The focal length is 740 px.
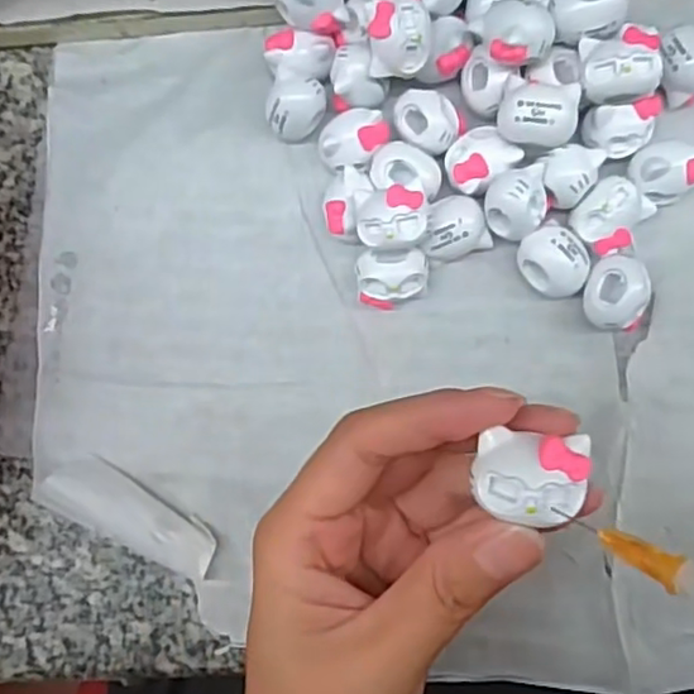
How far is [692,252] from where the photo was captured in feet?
0.86

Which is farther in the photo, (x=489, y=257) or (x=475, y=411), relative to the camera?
(x=489, y=257)

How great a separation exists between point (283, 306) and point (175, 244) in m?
0.05

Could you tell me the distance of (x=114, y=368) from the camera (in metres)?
0.28

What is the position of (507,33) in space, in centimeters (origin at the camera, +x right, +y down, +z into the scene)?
(5.2, -10.1, 23.8)

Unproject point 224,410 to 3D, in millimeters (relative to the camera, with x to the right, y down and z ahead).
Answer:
(-45, 23, 270)

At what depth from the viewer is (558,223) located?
26.2 centimetres

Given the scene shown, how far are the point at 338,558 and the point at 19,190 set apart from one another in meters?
0.20

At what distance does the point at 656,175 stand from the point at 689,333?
5.5cm

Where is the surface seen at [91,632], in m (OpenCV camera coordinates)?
(-0.093, 0.103, 0.268)

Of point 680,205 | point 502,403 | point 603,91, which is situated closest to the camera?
point 502,403

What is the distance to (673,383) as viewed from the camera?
25.6 centimetres

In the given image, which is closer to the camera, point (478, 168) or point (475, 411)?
point (475, 411)

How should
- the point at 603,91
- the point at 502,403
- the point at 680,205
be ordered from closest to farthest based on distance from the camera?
the point at 502,403, the point at 603,91, the point at 680,205

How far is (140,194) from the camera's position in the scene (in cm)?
28.1

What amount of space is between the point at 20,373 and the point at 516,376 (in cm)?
18.5

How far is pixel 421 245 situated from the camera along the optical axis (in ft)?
0.84

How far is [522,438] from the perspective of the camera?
16.8 centimetres

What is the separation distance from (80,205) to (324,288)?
10.0cm

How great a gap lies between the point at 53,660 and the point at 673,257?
0.27 m

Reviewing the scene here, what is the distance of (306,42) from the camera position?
26.5 cm

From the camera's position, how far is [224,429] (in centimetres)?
26.9
